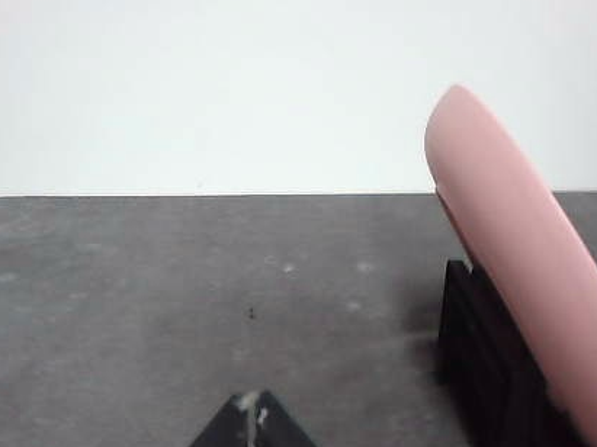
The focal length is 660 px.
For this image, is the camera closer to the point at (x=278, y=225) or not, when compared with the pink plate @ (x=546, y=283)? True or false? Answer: false
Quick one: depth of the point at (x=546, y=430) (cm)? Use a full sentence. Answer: The camera sees the point at (x=546, y=430) at a depth of 31.3 cm.
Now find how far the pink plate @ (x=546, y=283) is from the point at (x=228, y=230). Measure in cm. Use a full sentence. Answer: The actual distance between the point at (x=228, y=230) and the pink plate @ (x=546, y=283) is close to 43.1 cm.
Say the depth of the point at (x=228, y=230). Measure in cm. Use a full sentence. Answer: The point at (x=228, y=230) is at a depth of 64.2 cm.
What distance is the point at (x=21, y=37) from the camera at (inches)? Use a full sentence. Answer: The depth of the point at (x=21, y=37) is 26.7 in.
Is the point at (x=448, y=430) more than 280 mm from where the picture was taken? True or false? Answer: true
